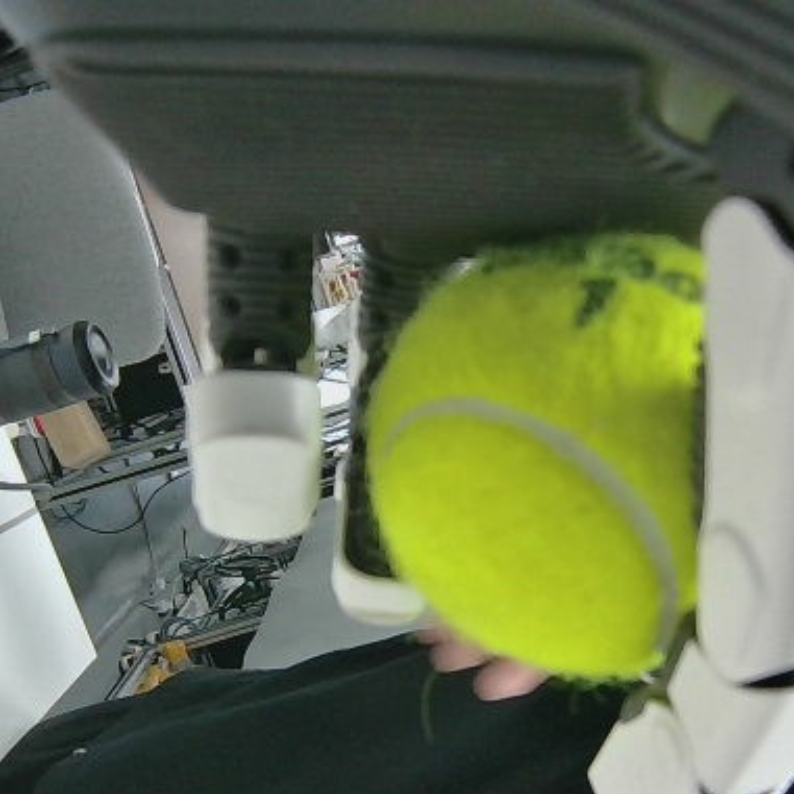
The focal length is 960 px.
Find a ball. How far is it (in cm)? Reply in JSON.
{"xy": [532, 417], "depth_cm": 9.6}
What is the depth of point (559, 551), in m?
0.103
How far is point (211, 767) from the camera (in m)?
0.733
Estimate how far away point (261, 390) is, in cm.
13.2
